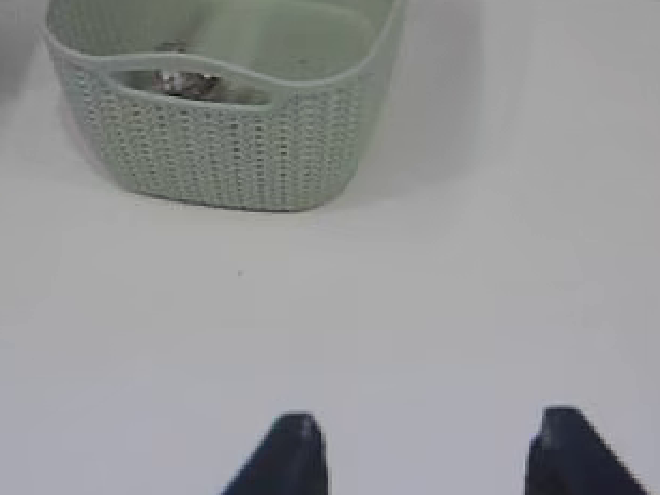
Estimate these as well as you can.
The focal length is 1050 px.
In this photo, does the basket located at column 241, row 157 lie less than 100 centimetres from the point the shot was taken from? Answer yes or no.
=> yes
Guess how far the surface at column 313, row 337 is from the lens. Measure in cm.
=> ~46.3 centimetres
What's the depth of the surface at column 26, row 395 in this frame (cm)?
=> ~44.4 centimetres
